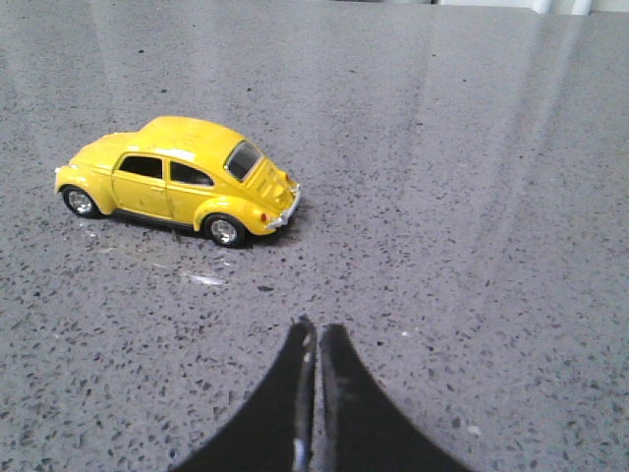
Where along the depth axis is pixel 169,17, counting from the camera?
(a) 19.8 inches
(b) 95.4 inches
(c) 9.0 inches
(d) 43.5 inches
(a) 19.8 inches
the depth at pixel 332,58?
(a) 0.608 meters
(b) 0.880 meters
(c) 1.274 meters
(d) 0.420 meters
(d) 0.420 meters
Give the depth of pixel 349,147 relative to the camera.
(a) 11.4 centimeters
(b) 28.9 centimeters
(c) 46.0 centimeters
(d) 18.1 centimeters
(b) 28.9 centimeters
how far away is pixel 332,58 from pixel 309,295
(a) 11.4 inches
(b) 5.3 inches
(a) 11.4 inches
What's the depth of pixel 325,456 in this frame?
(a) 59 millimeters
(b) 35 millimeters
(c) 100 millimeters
(c) 100 millimeters
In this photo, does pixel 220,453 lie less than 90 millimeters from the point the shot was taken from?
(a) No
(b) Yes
(b) Yes
